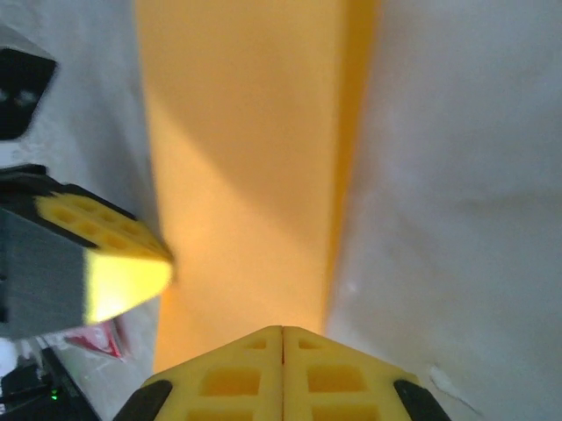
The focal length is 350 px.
Q1. How much farther than the spot at pixel [378, 279] is the spot at pixel [141, 114] from the camera? Use a full sentence.
A1. Relative to the camera, the spot at pixel [141, 114] is deeper than the spot at pixel [378, 279] by 7.4 cm.

Q2. Guess how far the spot at pixel [89, 60] is from the lens. Use a full sentence.
A2. Judging by eye, the spot at pixel [89, 60] is 19.8 cm from the camera.

Q3. What depth does the camera see the spot at pixel [386, 317] at? Use a full sentence.
A3. The distance between the lens and the spot at pixel [386, 317] is 9.2 cm.

Q4. Please identify which of the spot at pixel [162, 74] and the spot at pixel [131, 401] is nearest the camera. Use a full sentence.
A4. Of the spot at pixel [162, 74] and the spot at pixel [131, 401], the one in front from the camera's view is the spot at pixel [131, 401].

Q5. What distance separates the spot at pixel [271, 260] from the camera? Use a full sentence.
A5. Seen from the camera, the spot at pixel [271, 260] lies at a depth of 11.9 cm.

Q6. So how far is the spot at pixel [386, 317] from the spot at pixel [89, 60]? Use a full sentence.
A6. A straight line from the spot at pixel [386, 317] to the spot at pixel [89, 60] would be 21.1 cm long.

Q7. Between the spot at pixel [141, 114] and the spot at pixel [162, 74], how far is it? Use a full sentence.
A7. The distance from the spot at pixel [162, 74] to the spot at pixel [141, 114] is 3.7 cm.

